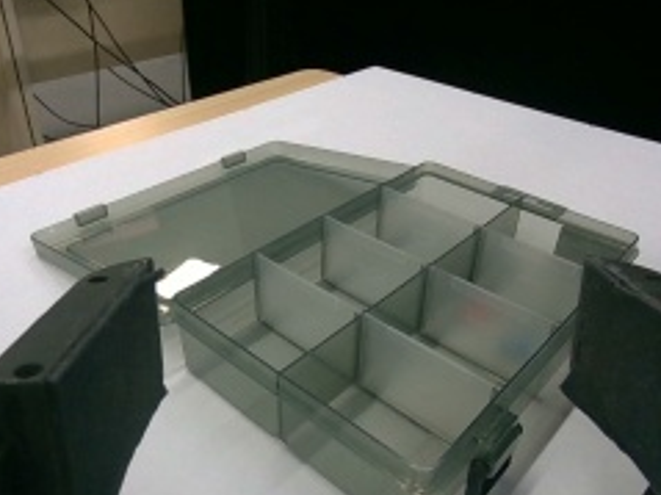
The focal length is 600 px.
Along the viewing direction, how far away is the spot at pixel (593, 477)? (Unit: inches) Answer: 9.2
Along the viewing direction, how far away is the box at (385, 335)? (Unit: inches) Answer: 9.5
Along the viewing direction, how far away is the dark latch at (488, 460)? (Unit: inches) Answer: 8.0
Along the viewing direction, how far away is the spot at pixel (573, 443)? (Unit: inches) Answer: 9.7
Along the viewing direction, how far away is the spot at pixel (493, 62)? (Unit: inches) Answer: 40.7
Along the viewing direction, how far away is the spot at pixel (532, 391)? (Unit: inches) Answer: 9.4
